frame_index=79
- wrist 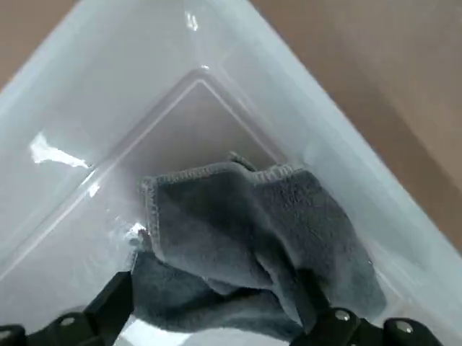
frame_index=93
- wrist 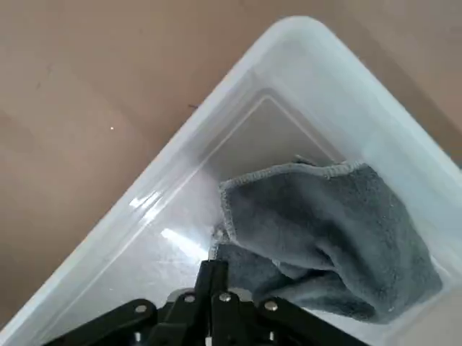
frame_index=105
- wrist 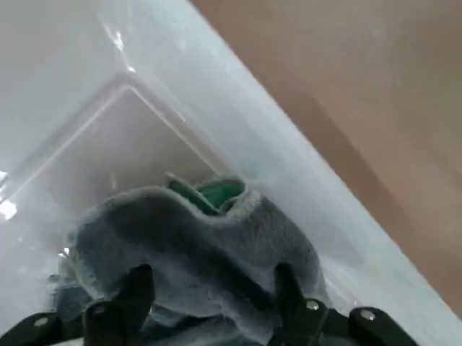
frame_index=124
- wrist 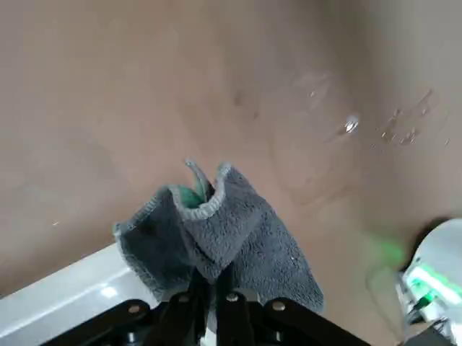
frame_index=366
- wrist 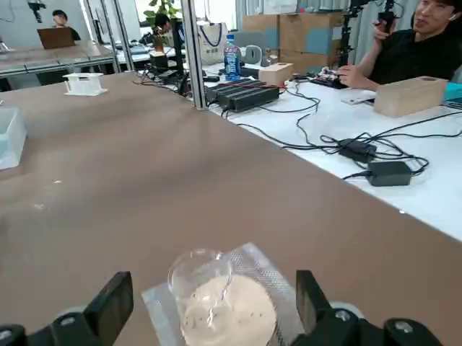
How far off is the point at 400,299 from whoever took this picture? 38.0 centimetres
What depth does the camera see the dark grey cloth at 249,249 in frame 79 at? 15.2 centimetres
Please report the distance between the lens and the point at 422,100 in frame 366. 99.3 centimetres
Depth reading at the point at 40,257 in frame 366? 49.0 centimetres
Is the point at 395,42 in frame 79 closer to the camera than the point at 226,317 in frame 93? No
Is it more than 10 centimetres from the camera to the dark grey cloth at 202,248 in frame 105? Yes
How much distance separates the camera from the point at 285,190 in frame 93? 18.7 centimetres
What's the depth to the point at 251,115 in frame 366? 106.3 centimetres
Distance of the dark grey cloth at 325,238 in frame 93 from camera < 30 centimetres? Yes
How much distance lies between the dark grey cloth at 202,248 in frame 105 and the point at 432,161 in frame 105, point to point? 19.0 centimetres
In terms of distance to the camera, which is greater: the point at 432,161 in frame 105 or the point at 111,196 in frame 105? The point at 432,161 in frame 105
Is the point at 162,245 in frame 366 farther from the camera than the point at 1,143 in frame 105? Yes
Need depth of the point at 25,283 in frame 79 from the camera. 18.5 centimetres
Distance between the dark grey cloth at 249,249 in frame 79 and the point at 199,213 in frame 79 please 3.4 centimetres
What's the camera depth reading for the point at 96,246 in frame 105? 13.0 centimetres
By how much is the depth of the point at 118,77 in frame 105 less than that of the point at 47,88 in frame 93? 4.6 centimetres
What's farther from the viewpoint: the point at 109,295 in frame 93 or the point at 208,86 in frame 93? The point at 109,295 in frame 93
